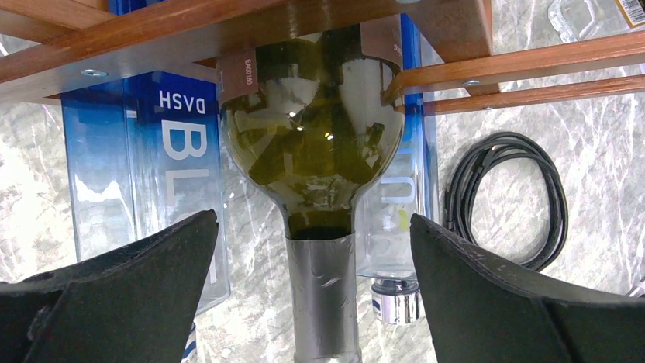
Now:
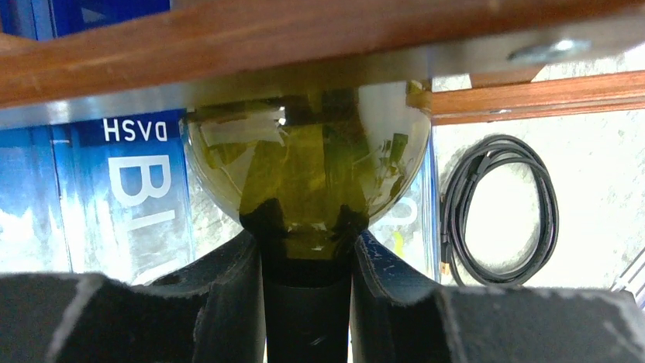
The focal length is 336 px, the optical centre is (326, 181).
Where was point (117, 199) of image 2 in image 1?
[167, 153]
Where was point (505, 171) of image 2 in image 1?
[512, 167]
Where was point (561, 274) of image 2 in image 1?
[576, 274]
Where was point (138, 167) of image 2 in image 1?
[182, 131]
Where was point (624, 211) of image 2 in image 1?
[643, 213]
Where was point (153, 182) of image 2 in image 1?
[193, 144]
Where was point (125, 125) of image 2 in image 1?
[175, 97]
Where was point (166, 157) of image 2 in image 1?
[204, 126]
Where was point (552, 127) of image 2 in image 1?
[560, 127]
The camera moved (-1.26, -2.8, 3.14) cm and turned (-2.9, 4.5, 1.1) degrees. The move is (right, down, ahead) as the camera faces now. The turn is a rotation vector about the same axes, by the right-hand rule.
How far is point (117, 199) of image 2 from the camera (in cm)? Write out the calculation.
Same point in image 1: (167, 153)
Lens distortion: small
Corrected for the turn = (167, 153) rotated by (2.9, -4.5, -1.1) degrees = (132, 138)
Disparity in y = 138 - 199 = -61 px
Pixels from centre = 138 - 181 = -43 px
Depth = (focal length * move down - pixels from centre * move ahead) / disparity = (336 * (-2.8) - (-43) * 3.14) / (-61) = (-940.8 - (-135.02)) / (-61) = -805.78 / (-61) = 13.2 cm
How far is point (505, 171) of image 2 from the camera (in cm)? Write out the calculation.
Same point in image 1: (512, 167)
Lens distortion: small
Corrected for the turn = (512, 167) rotated by (2.9, -4.5, -1.1) degrees = (479, 148)
Disparity in x = 479 - 505 = -26 px
Pixels from centre = 479 - 326 = 153 px
Depth = (focal length * move right - pixels from centre * move ahead) / disparity = (336 * (-1.26) - 153 * 3.14) / (-26) = (-423.36 - 480.42) / (-26) = -903.78 / (-26) = 34.8 cm
